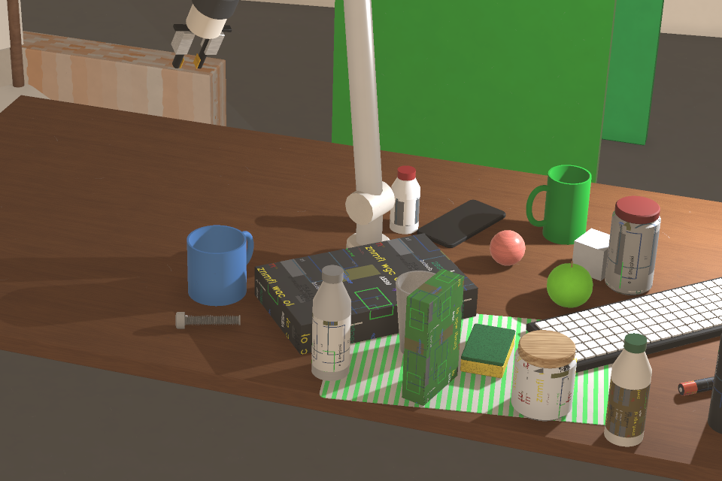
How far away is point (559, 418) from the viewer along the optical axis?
2328mm

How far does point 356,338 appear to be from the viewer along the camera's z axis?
2.488 meters

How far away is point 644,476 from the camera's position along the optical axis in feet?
11.489

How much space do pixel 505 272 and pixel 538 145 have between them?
160.3 centimetres

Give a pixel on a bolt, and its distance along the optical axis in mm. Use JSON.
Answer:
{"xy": [204, 320], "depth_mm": 2508}

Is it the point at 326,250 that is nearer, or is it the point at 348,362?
the point at 348,362

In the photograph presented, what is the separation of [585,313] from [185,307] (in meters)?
0.607

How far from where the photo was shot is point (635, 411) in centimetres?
225.6

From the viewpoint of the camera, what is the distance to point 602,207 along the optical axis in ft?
9.498

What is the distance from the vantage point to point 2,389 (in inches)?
146.04

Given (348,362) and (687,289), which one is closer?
(348,362)

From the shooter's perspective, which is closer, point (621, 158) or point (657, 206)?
point (657, 206)

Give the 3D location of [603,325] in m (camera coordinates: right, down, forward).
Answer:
(0.363, 0.127, 2.523)

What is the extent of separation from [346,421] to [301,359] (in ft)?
3.981

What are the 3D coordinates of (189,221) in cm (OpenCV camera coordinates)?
(-28.6, -3.2, 280.7)

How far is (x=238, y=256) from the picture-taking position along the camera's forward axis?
8.364 ft

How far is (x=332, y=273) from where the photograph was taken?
7.670ft

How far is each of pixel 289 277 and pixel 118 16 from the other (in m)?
3.282

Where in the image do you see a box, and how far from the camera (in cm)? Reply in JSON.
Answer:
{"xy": [432, 336], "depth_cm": 231.1}
